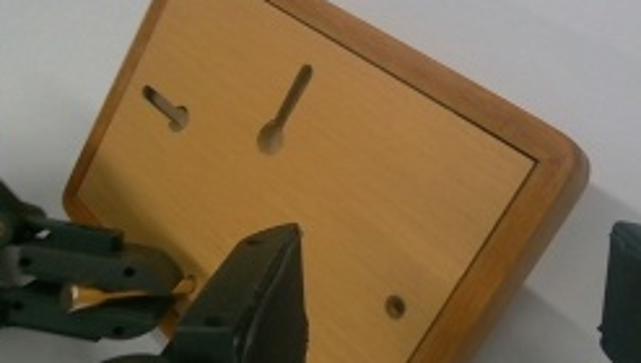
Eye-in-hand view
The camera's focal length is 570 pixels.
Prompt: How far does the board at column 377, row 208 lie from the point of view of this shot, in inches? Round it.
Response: around 6 inches

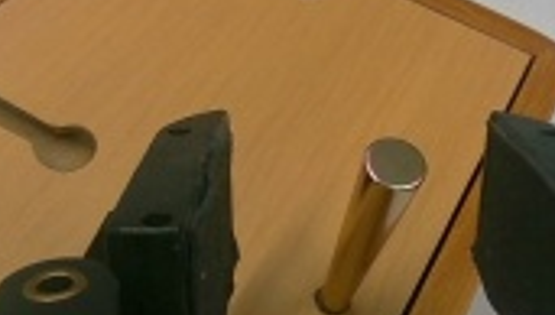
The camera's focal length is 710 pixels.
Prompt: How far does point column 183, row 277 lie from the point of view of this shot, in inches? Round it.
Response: around 3 inches

